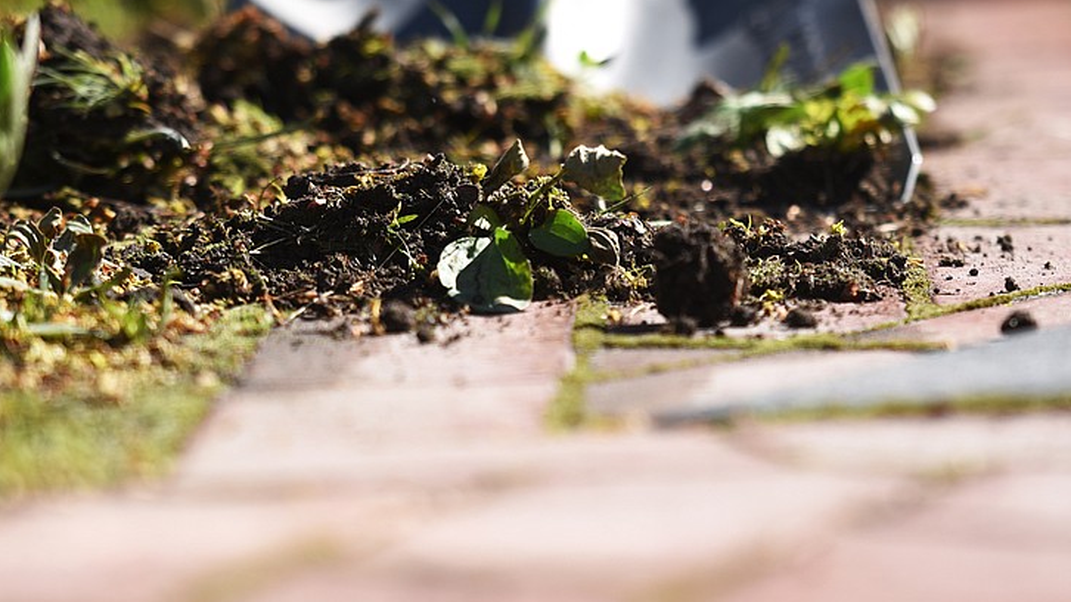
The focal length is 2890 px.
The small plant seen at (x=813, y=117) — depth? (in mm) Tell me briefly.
Roughly 921 millimeters from the viewpoint.
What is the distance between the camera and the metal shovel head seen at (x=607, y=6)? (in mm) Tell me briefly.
About 1069 millimeters.
